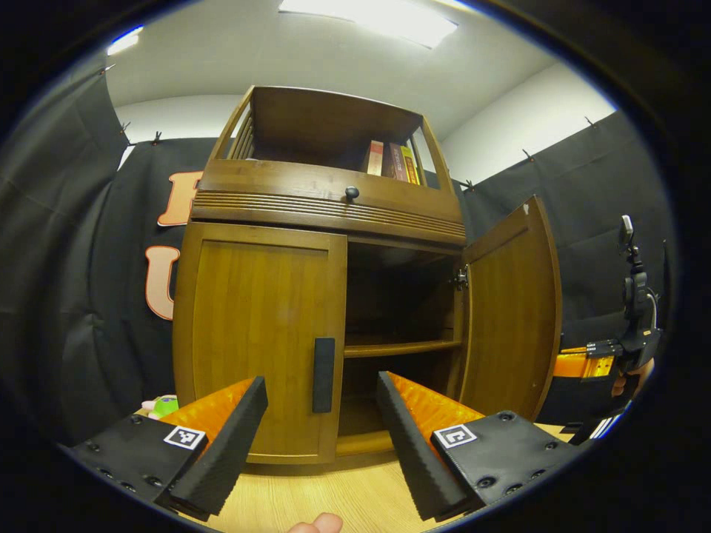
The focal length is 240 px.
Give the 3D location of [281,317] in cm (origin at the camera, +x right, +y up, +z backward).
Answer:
(-11.1, -8.8, -34.0)

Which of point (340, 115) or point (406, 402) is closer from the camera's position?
point (406, 402)

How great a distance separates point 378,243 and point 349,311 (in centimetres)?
39.2

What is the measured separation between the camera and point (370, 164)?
25.78 inches

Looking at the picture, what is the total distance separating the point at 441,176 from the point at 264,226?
48.5 centimetres

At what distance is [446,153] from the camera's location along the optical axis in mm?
2019

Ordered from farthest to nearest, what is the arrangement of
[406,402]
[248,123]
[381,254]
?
[248,123]
[381,254]
[406,402]

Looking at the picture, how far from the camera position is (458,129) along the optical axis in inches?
73.12

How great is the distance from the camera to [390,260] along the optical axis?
0.59 m

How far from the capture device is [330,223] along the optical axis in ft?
1.31

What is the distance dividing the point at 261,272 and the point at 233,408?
0.28m

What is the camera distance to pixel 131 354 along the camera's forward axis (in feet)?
1.84

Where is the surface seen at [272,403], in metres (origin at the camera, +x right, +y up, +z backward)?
(-0.124, -0.249, -0.301)

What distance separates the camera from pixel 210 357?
285 mm

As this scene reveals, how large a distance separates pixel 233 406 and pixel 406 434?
8.8 centimetres

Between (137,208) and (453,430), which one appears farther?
(137,208)

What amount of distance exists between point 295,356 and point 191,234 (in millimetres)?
278

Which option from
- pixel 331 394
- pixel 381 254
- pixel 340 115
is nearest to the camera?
pixel 331 394

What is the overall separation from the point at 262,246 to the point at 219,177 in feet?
0.60

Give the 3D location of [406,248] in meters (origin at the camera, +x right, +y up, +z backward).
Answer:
(0.103, 0.041, -0.462)

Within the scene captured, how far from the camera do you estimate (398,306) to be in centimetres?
79.6

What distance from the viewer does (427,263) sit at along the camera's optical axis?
0.62 metres

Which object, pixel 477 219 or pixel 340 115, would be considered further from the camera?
pixel 477 219
